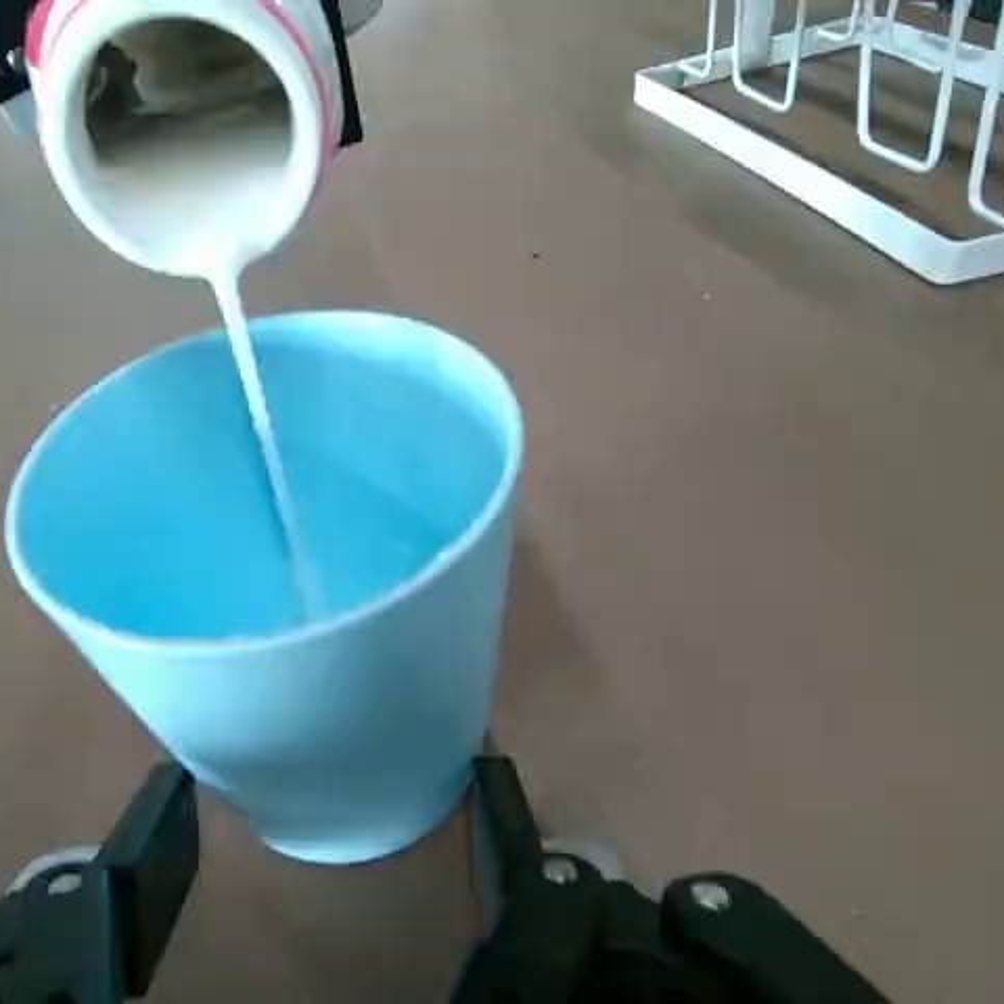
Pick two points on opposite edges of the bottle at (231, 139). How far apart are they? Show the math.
Real size ≈ 4.2 cm
Edges: (40, 139), (337, 139)
Apparent size = 337 − 40 = 297 px
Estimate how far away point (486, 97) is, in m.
0.47
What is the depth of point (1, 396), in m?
0.31
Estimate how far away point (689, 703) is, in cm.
17.0
